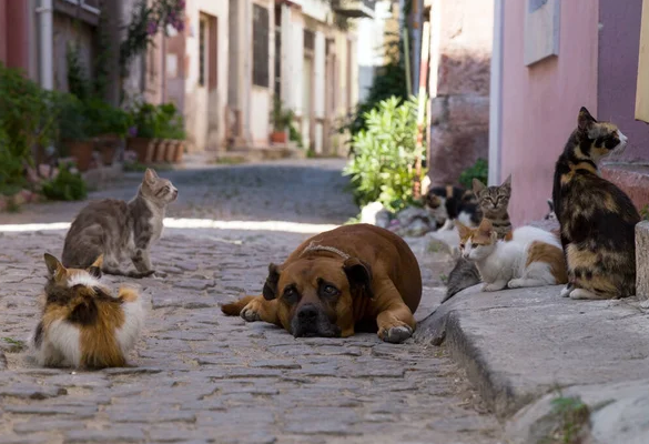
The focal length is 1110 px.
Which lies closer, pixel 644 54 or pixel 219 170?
pixel 644 54

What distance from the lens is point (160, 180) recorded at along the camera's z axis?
8.34 metres

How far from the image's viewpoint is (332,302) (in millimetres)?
5617

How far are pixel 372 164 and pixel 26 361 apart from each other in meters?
9.48

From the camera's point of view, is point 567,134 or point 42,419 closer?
point 42,419

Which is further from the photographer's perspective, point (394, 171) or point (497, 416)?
point (394, 171)

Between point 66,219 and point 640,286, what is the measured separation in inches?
348

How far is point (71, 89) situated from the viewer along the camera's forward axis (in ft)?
67.9

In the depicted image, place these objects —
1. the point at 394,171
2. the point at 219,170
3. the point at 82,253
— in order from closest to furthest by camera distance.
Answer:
the point at 82,253, the point at 394,171, the point at 219,170

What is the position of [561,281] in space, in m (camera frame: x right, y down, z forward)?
(1.28, 0.32, 5.97)

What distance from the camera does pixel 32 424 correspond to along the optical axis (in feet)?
12.3

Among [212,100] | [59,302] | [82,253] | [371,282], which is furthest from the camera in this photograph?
[212,100]

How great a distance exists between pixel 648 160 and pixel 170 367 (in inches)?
127

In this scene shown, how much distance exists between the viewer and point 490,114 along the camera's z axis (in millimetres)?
11213

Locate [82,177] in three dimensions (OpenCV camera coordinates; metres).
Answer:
(-3.96, -0.74, 18.11)

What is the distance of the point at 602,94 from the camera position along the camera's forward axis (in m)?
6.63

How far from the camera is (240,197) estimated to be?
17187mm

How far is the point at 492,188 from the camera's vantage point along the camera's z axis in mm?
8274

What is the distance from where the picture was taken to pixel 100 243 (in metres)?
7.46

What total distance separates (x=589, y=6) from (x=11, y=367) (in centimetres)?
419

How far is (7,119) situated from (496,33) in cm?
675

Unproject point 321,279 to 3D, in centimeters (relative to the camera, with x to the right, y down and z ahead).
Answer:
(-2, 29, 558)

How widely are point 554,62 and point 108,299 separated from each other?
4.59 meters
